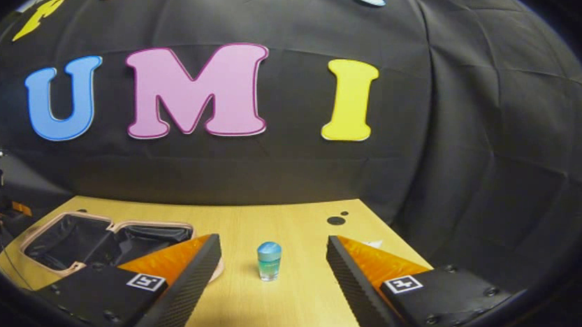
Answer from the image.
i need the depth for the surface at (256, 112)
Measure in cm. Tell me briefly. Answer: The depth of the surface at (256, 112) is 50.6 cm.
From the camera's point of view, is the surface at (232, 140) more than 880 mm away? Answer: no
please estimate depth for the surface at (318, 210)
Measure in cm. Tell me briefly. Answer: The surface at (318, 210) appears at a camera distance of 65.8 cm.
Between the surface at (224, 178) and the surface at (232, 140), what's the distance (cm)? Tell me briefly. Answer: A string stretched from the surface at (224, 178) to the surface at (232, 140) would measure 13.2 cm.
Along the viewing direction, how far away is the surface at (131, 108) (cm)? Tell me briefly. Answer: The estimated depth of the surface at (131, 108) from the camera is 40.8 cm.
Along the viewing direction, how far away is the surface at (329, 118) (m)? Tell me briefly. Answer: The surface at (329, 118) is at a depth of 0.563 m.
